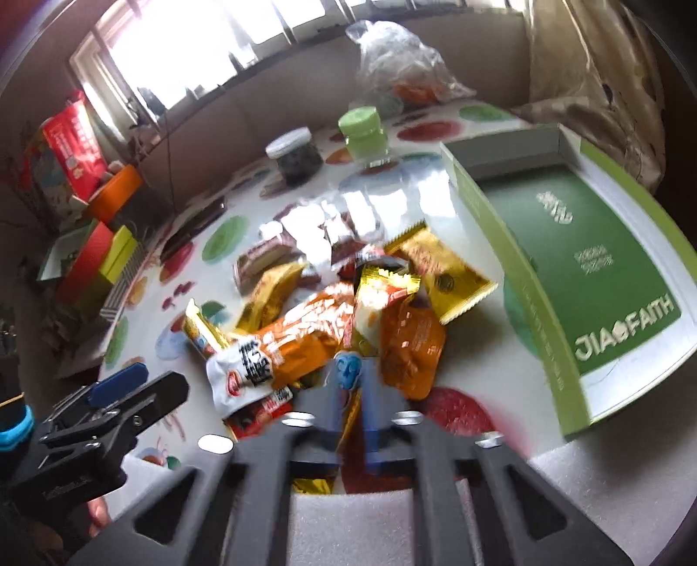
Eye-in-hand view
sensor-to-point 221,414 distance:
13.8 cm
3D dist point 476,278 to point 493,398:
6.8 cm
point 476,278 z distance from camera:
14.3 cm
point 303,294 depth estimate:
20.7 cm
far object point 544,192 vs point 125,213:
point 125,213
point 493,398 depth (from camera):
11.6 cm
